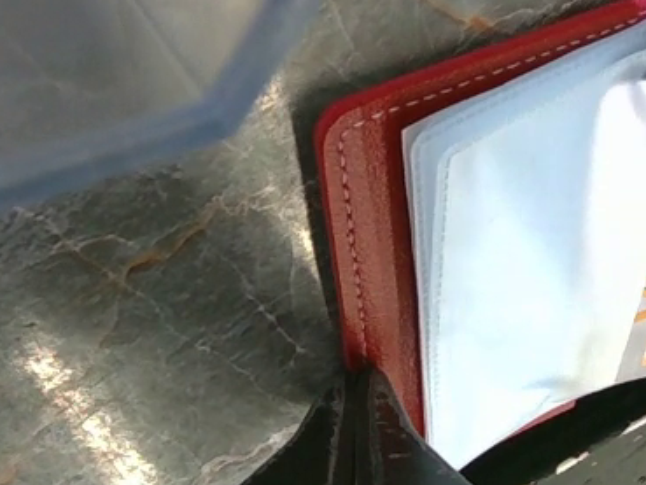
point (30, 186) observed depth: 10.0 centimeters
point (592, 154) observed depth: 13.0 centimeters
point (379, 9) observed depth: 10.6 centimeters
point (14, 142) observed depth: 9.6 centimeters
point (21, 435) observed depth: 12.3 centimeters
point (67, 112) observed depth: 9.7 centimeters
